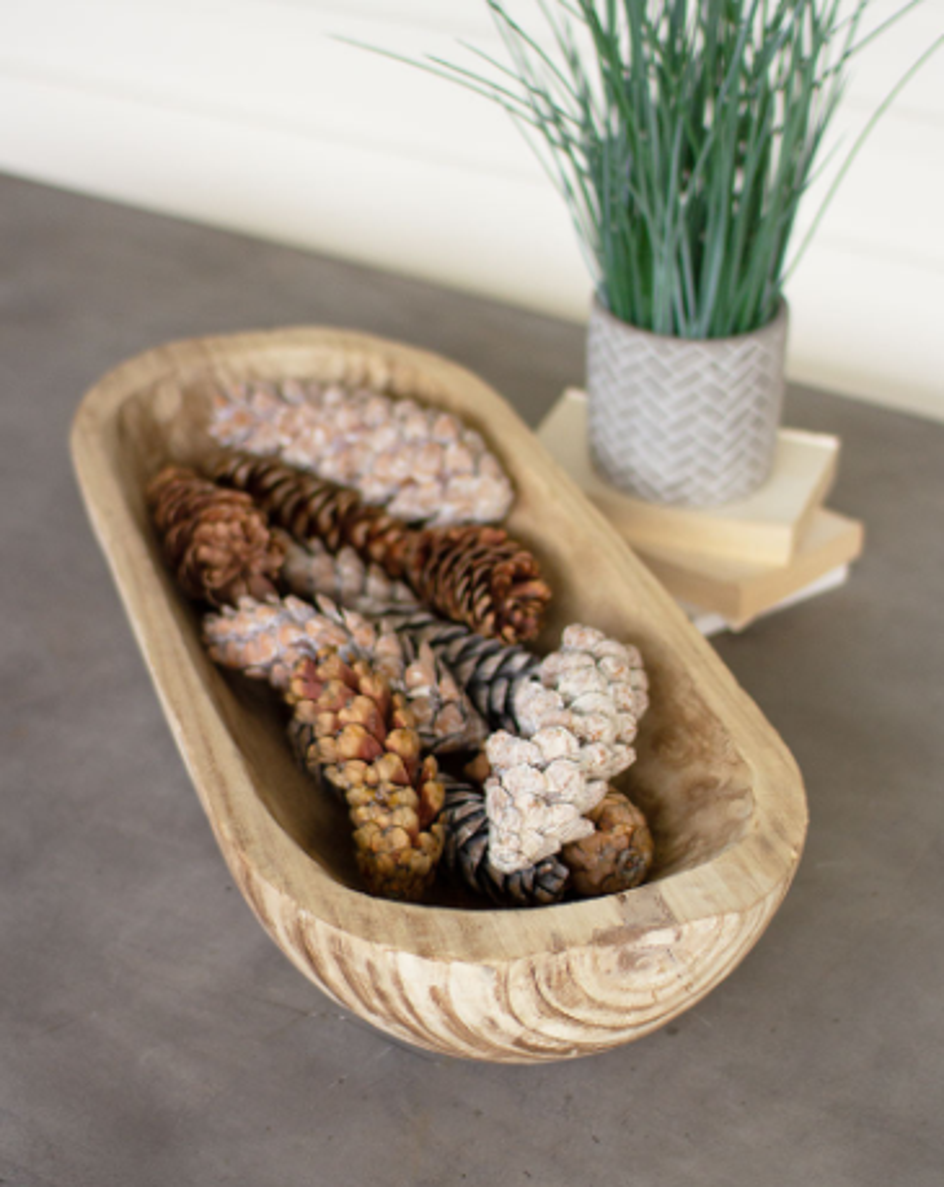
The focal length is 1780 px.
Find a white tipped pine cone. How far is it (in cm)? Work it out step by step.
Position in the image: (368, 448)
Endpoints: (215, 399), (513, 495)
Apparent size = √((513 - 215)² + (495 - 399)²) = 313 px
Physical size ≈ 14.2 cm
Distance = focal length · physical size / apparent size = 1780 · 14.2 / 313 = 80.8 cm
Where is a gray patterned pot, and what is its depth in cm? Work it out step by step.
Position in the image: (684, 409)
Endpoints: (590, 396), (779, 422)
Apparent size = √((779 - 590)² + (422 - 396)²) = 191 px
Physical size ≈ 8.6 cm
Distance = focal length · physical size / apparent size = 1780 · 8.6 / 191 = 80.1 cm
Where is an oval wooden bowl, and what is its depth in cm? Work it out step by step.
Position in the image: (306, 836)
Endpoints: (109, 376), (694, 1002)
Apparent size = √((694 - 109)² + (1002 - 376)²) = 857 px
Physical size ≈ 30.6 cm
Distance = focal length · physical size / apparent size = 1780 · 30.6 / 857 = 63.6 cm
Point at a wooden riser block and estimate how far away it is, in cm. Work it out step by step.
Position in the image: (712, 526)
Endpoints: (544, 446), (815, 513)
Apparent size = √((815 - 544)² + (513 - 446)²) = 279 px
Physical size ≈ 13.0 cm
Distance = focal length · physical size / apparent size = 1780 · 13.0 / 279 = 82.9 cm
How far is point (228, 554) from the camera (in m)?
0.754
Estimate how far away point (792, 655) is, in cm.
81.5
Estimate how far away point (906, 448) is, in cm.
95.1
